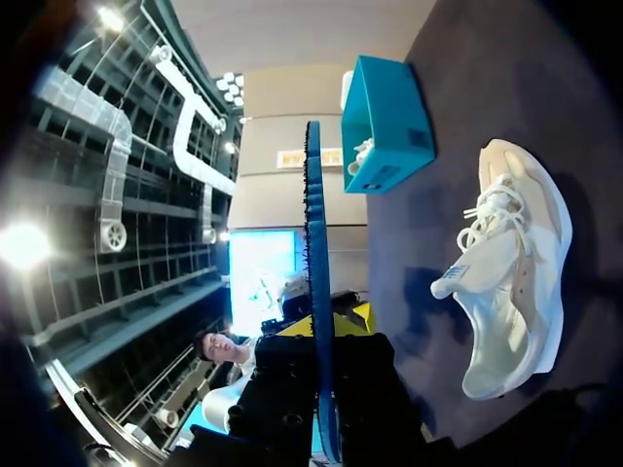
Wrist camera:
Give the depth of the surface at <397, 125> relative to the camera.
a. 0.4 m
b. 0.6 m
a.

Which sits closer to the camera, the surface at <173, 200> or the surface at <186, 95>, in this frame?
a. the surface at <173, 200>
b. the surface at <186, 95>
b.

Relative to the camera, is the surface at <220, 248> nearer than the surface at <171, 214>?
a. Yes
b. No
b.

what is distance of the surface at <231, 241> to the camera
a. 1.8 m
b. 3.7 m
a.

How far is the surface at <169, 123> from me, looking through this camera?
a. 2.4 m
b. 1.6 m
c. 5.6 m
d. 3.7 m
d.

